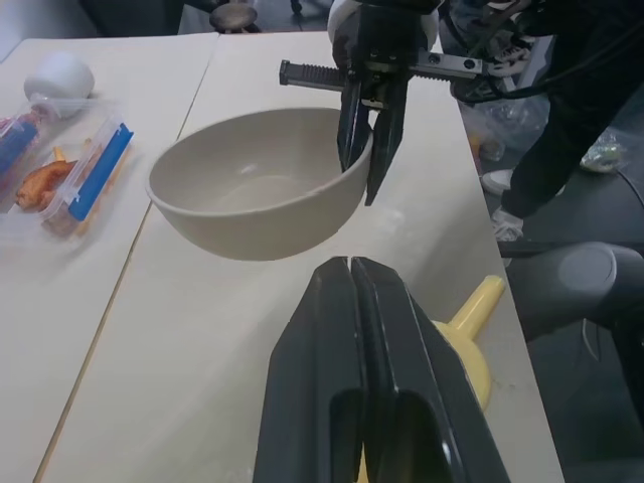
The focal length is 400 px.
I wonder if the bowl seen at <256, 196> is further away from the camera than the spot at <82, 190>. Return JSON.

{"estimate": false}

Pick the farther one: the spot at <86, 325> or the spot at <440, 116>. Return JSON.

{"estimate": "spot at <440, 116>"}

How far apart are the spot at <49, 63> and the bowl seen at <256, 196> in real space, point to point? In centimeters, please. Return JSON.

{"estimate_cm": 47.0}

